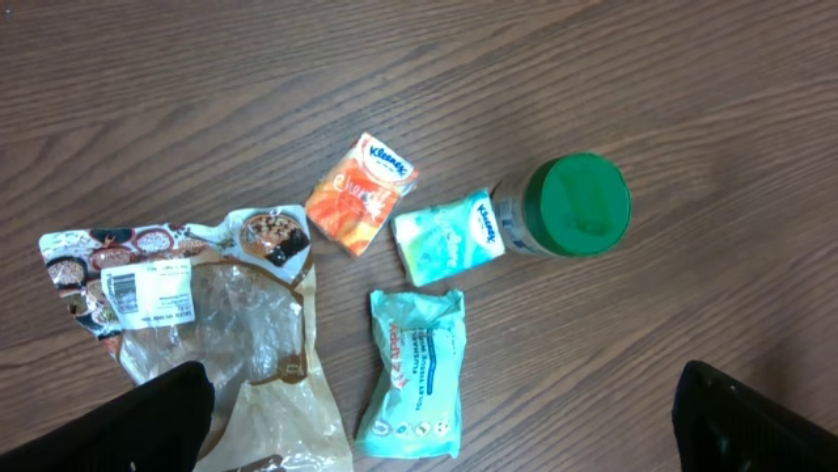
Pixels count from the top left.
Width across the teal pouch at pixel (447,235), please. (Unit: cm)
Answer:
5.0cm
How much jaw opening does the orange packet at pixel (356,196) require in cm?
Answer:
4.9cm
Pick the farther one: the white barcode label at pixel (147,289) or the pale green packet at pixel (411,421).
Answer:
the pale green packet
